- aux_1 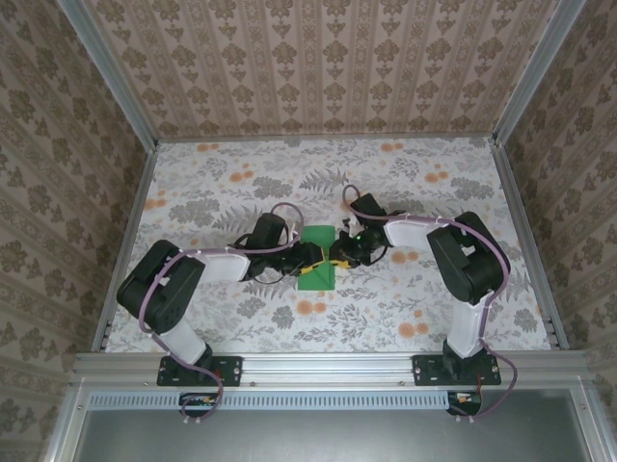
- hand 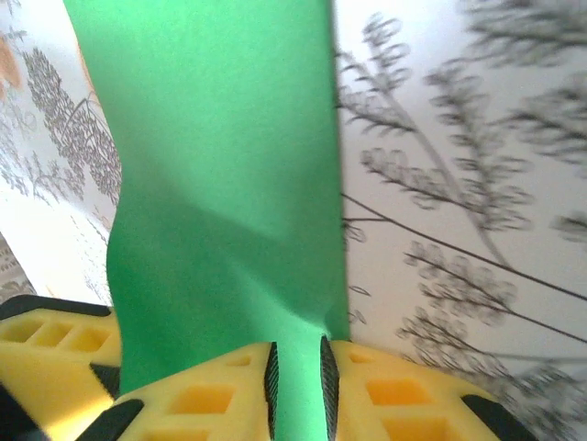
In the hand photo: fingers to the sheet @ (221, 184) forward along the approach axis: 20 millimetres
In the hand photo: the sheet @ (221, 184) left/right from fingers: 21 millimetres to the left
